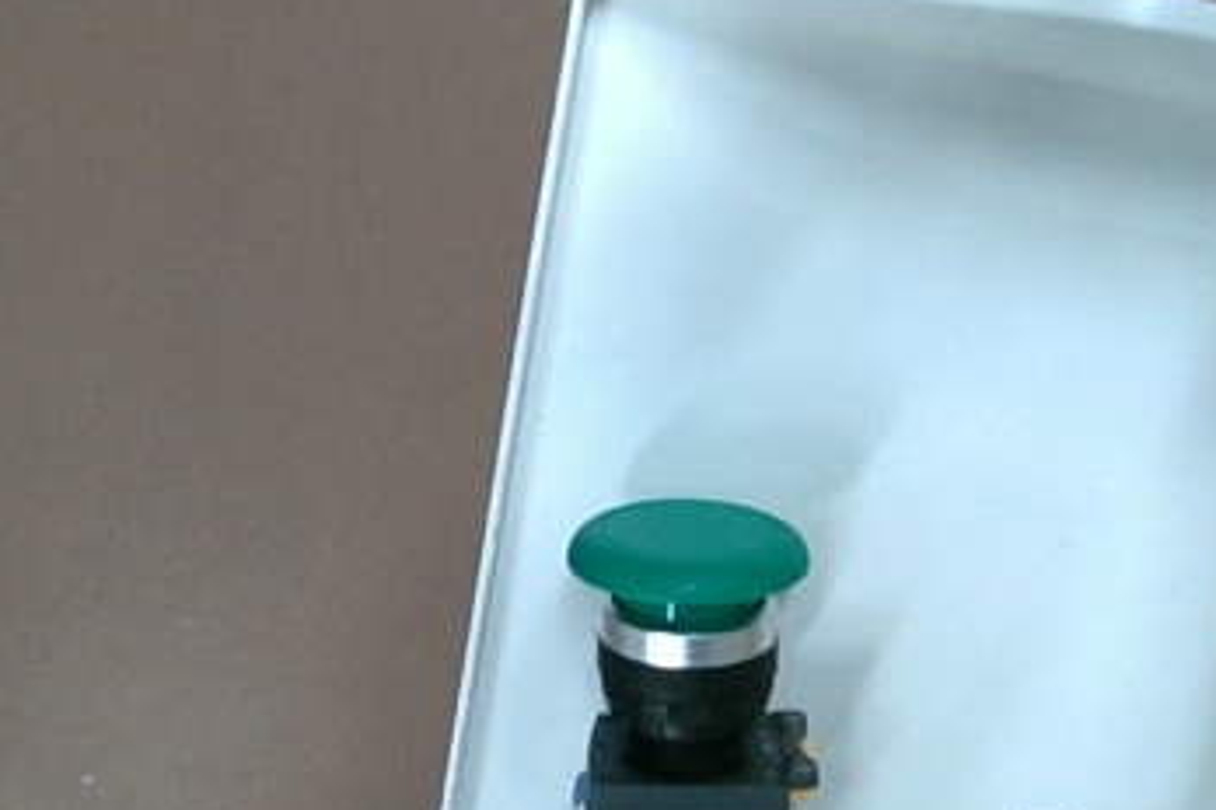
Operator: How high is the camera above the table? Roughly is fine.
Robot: 318 mm
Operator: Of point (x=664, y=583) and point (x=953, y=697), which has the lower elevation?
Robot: point (x=953, y=697)
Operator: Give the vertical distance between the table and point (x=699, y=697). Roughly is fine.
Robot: 112 mm
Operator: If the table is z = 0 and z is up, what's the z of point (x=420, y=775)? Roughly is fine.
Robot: 0 mm
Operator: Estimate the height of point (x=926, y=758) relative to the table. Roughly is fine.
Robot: 71 mm
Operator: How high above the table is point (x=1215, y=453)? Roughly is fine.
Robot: 74 mm
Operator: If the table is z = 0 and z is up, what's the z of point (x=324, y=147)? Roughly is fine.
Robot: 0 mm
